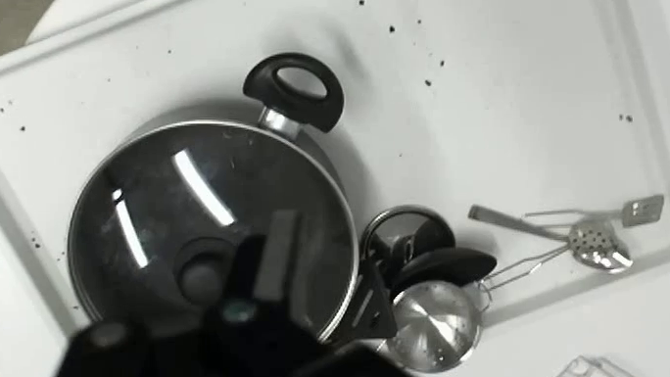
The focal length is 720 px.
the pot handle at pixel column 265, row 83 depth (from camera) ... 58.1 centimetres
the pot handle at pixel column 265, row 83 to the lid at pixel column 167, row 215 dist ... 16.4 centimetres
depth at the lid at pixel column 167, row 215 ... 65.8 centimetres
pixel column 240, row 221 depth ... 66.1 centimetres
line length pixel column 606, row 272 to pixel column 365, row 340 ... 25.4 centimetres
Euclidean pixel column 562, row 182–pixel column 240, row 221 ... 32.6 centimetres
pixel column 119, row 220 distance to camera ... 65.4 centimetres
